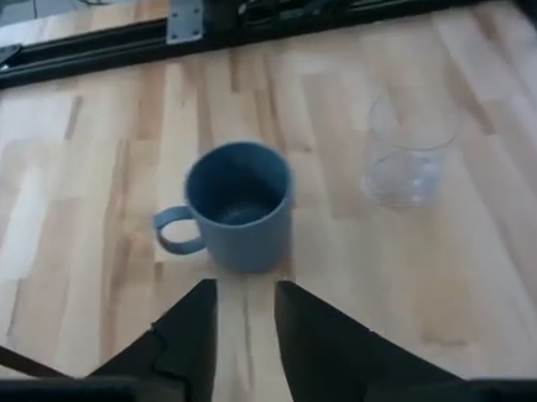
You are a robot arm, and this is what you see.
**Compute the distance along the gripper's forward axis from the finger tips to the blue-grey mug at <238, 204>.**
The blue-grey mug at <238, 204> is 11.0 in ahead.

**Does the extended centerline of the gripper come within 1.5 in of the blue-grey mug at <238, 204>? True or false?**
false

